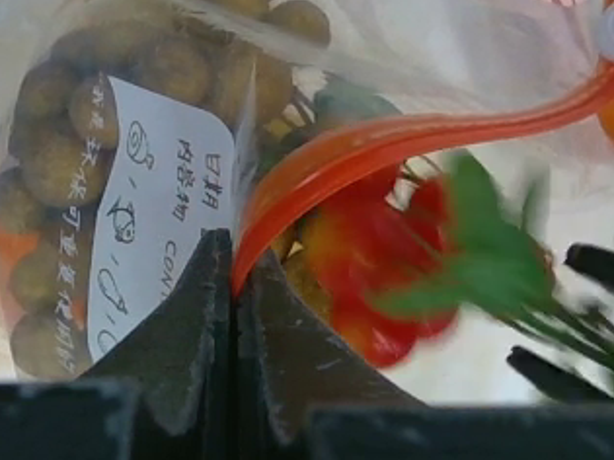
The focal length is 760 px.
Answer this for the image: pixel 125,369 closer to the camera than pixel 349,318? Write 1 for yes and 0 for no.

1

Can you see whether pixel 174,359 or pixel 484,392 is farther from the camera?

Pixel 484,392.

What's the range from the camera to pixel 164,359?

About 87mm.

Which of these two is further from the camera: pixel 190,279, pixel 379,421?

Pixel 190,279.

